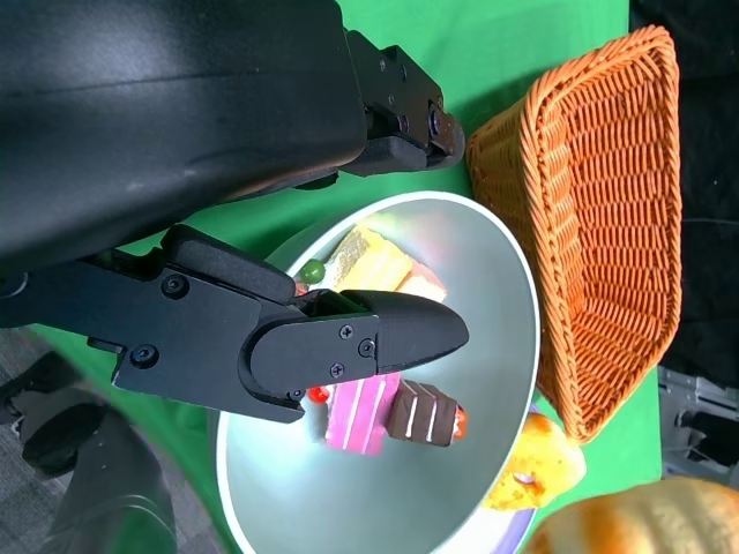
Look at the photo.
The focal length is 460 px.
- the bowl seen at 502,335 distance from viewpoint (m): 0.29
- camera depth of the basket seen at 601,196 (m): 0.42
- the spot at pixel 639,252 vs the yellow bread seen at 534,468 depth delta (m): 0.07
